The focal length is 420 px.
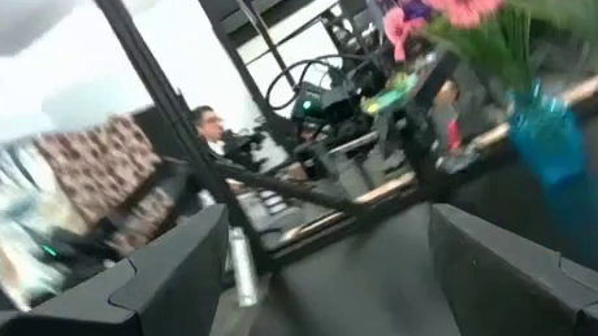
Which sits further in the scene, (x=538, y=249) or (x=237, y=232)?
(x=237, y=232)

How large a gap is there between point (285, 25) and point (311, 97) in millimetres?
3891

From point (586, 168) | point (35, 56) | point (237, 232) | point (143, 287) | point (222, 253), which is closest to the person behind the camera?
point (143, 287)

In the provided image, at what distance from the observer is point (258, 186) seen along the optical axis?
2.637ft

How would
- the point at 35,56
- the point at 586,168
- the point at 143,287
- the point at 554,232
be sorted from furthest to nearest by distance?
the point at 35,56 → the point at 586,168 → the point at 554,232 → the point at 143,287

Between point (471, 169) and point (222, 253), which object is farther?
point (471, 169)

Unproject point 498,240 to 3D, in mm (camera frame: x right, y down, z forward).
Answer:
(39, 14, 82)

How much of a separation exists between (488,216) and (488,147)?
222mm

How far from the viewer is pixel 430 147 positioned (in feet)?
2.458

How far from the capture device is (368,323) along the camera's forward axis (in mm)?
498

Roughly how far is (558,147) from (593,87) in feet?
0.958

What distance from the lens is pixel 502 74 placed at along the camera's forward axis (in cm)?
53.1

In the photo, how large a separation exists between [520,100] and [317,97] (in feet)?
1.015

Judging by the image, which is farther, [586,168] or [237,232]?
[237,232]

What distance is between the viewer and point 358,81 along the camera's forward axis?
0.721m

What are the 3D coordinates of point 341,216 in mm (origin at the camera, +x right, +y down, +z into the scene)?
(83, 94, 840)

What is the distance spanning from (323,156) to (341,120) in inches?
3.01

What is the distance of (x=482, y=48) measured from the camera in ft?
1.703

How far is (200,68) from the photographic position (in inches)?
153.80

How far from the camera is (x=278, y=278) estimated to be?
0.780 metres

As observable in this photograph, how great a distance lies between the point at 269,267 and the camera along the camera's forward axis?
83.8cm

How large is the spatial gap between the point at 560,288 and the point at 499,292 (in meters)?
0.014

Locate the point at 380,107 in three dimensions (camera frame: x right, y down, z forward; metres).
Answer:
(0.140, -0.106, 0.725)
